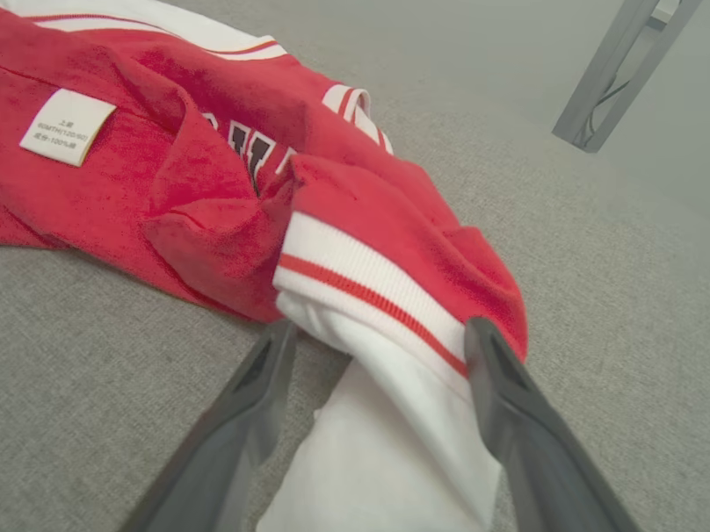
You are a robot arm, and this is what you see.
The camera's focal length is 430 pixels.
Input: How far off is the spot at 612,0 from whoever took this picture, in inches?
Output: Approx. 19.1 inches
Input: Which has the lower depth value, the spot at 587,355 or the spot at 481,116?
Output: The spot at 587,355
Input: Estimate the distance that separates the spot at 481,116 and the spot at 155,188. Report lengths in inches.
Output: Approx. 9.9 inches
